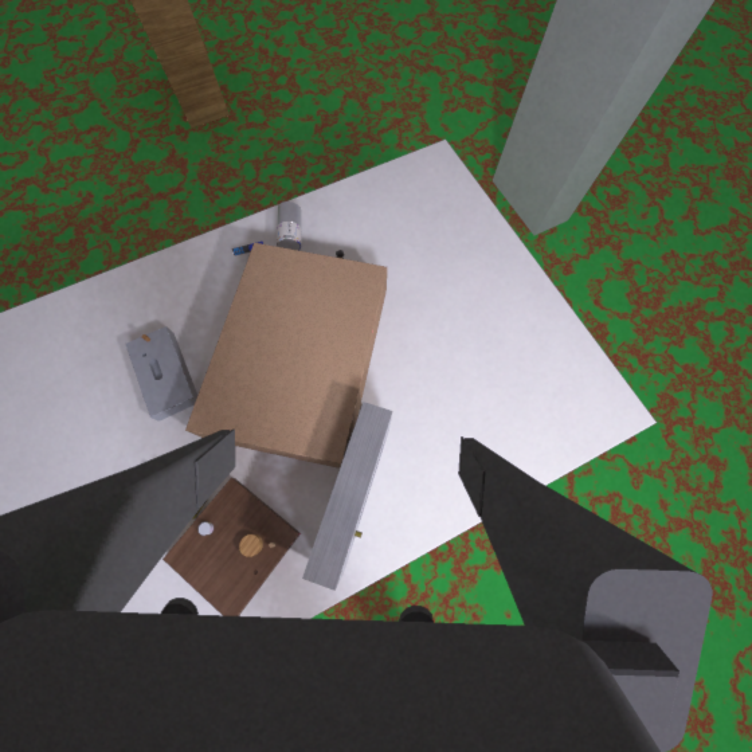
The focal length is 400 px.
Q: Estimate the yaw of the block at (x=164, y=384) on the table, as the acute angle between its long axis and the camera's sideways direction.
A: 63°
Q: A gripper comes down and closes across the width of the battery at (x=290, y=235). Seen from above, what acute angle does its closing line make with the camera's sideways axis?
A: 4°
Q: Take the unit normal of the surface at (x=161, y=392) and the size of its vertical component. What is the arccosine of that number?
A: 0°
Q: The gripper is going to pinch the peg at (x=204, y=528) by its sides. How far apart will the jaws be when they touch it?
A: 12 mm
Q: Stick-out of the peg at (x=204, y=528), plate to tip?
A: 9 mm
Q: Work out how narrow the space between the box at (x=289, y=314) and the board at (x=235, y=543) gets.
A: 36 mm
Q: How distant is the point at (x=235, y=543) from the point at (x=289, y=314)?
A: 259 mm
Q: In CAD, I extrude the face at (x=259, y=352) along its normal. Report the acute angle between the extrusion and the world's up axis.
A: 0°
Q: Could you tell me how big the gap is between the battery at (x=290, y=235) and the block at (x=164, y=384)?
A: 179 mm
